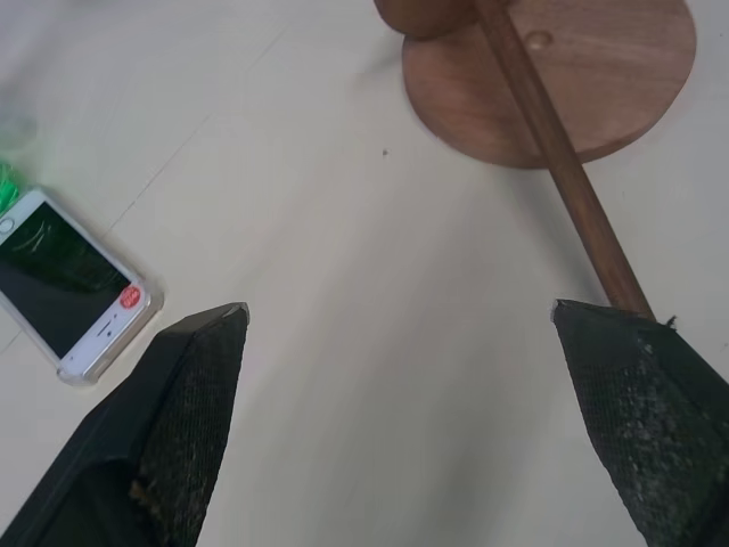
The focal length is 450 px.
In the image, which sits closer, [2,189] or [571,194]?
[571,194]

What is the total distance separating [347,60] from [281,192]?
0.091 m

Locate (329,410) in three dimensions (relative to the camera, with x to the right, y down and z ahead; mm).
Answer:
(-15, 59, 195)

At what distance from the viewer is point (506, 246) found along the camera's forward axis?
202 millimetres

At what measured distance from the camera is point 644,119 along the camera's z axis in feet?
0.647

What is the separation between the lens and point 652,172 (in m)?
0.196

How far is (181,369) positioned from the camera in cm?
6.7

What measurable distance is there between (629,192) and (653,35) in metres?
0.080

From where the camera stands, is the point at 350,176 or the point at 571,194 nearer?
the point at 571,194

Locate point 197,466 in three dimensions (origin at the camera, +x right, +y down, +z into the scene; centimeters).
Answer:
(-2.7, 3.1, 7.2)

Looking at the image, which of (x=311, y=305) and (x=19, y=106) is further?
(x=19, y=106)

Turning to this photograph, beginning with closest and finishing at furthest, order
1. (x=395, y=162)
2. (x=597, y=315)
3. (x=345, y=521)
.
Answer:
(x=597, y=315) → (x=345, y=521) → (x=395, y=162)

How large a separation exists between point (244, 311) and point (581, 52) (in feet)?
0.681

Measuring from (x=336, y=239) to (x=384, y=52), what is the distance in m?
0.121

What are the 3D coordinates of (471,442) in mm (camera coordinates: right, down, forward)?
(42, 66, 177)

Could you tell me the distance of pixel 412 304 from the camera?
20.3cm

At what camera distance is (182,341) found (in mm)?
73

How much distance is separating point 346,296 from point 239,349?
11.4 cm

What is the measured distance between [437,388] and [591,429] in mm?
104

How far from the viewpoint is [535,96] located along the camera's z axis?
0.623ft

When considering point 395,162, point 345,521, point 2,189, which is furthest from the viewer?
point 2,189

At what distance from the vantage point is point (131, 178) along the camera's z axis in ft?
0.901

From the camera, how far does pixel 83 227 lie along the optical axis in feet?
0.872
